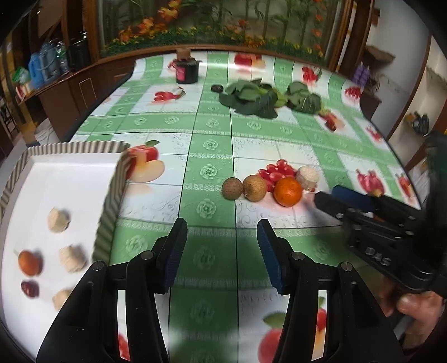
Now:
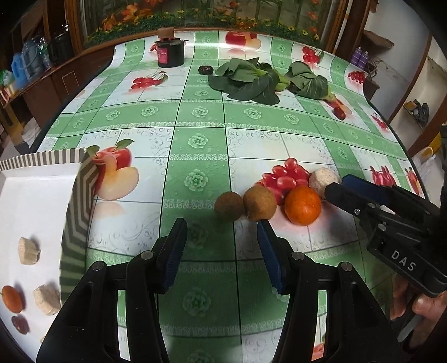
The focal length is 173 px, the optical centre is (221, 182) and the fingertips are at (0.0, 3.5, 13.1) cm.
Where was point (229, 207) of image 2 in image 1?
[232, 188]
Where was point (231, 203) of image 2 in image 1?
[234, 185]
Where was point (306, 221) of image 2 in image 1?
[289, 202]
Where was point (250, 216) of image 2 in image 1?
[247, 196]
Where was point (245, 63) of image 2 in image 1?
[249, 84]
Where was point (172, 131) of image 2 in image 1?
[190, 136]
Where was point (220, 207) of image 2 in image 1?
[225, 189]
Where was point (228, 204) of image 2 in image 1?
[232, 185]
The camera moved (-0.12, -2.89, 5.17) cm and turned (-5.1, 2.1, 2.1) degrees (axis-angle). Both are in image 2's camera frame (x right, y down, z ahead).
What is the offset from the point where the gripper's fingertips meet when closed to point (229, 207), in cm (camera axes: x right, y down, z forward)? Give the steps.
Match in image 1: (232, 188)
Lens distortion: small
With the camera's turn undone = (232, 188) rotated by (5.1, -2.1, -2.1) degrees = (226, 172)
Parallax in y = 172 − 207 = -35 px
Pixels from centre = 172 − 182 = -10 px
Depth = (focal length × move down − pixels from centre × move ahead) / parallax = (173 × (-2.89) − (-10) × 5.17) / (-35) = (-499.97 − (-51.7)) / (-35) = -448.27 / (-35) = 12.8 cm
Right of the camera = (x − centre x) × depth / focal length = (229 − 221) × 12.8 / 173 = 0.6 cm
Down from the camera = (y − centre y) × depth / focal length = (207 − 182) × 12.8 / 173 = 1.8 cm
From the fingertips = (right, down, depth) − fingertips = (0.6, 1.8, 12.8) − (0.0, 3.5, 13.1) = (0.6, -1.7, -0.3) cm
Would closing now pinch that exact spot? maybe
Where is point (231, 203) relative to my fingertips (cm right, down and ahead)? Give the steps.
Match in image 1: (234, 185)
Lens distortion: small
With the camera's turn undone = (234, 185) rotated by (5.1, -2.1, -2.1) degrees = (227, 169)
Parallax in y = 169 − 203 = -34 px
Pixels from centre = 169 − 182 = -13 px
Depth = (focal length × move down − pixels from centre × move ahead) / parallax = (173 × (-2.89) − (-13) × 5.17) / (-34) = (-499.97 − (-67.21)) / (-34) = -432.76 / (-34) = 12.7 cm
Right of the camera = (x − centre x) × depth / focal length = (231 − 221) × 12.7 / 173 = 0.7 cm
Down from the camera = (y − centre y) × depth / focal length = (203 − 182) × 12.7 / 173 = 1.5 cm
From the fingertips = (right, down, depth) − fingertips = (0.7, 1.5, 12.7) − (0.0, 3.5, 13.1) = (0.7, -2.0, -0.4) cm
Would closing now pinch that exact spot? no
